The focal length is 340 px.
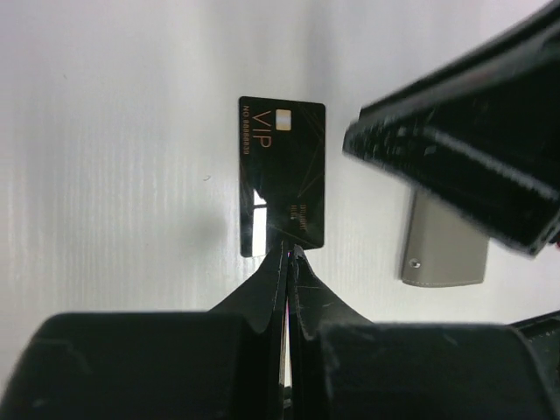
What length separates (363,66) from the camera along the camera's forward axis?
205 millimetres

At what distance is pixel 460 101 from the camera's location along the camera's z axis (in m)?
0.107

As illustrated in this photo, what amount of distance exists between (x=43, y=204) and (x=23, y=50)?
0.061 m

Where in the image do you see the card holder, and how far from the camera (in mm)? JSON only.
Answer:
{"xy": [445, 249], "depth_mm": 238}

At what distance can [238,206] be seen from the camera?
0.180 meters

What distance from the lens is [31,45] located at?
13.3 cm

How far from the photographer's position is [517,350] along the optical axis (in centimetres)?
3.2

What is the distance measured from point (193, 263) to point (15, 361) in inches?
3.26

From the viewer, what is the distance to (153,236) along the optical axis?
162mm

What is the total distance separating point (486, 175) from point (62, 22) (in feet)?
0.564

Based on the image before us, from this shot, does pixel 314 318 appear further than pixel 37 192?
No

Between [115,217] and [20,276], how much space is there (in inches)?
1.69

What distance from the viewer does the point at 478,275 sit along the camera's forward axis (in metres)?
0.257

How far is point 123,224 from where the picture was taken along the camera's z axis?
156 millimetres

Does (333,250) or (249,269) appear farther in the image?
(333,250)

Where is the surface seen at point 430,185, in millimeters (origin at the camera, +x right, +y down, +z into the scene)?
(56, -9, 131)

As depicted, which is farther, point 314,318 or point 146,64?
point 146,64

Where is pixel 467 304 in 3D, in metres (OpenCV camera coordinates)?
(0.152, 0.077, 0.281)
